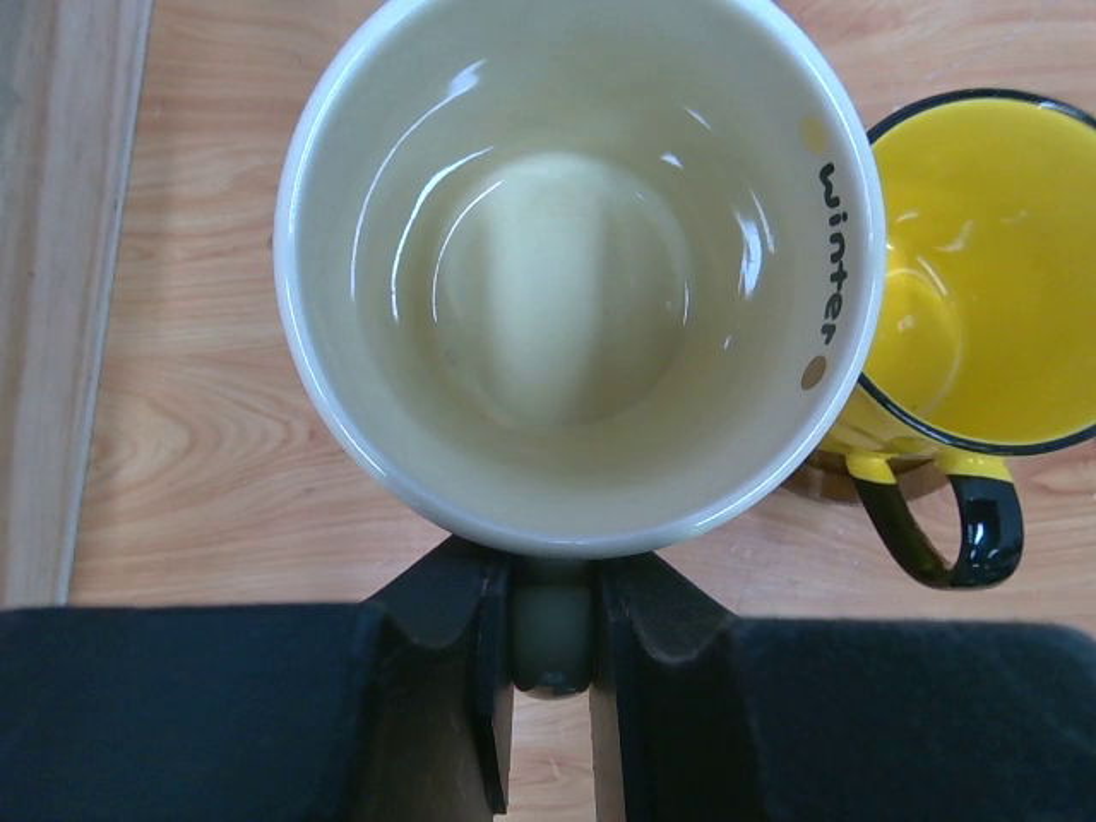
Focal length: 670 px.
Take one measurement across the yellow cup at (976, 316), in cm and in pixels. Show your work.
Actual span ~ 12.3 cm
Edges: (934, 586), (1012, 92)
Apparent span = sqrt((1012 - 934)**2 + (586 - 92)**2) = 500 px
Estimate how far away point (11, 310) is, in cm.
20.5
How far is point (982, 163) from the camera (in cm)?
17.4
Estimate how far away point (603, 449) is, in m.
0.121
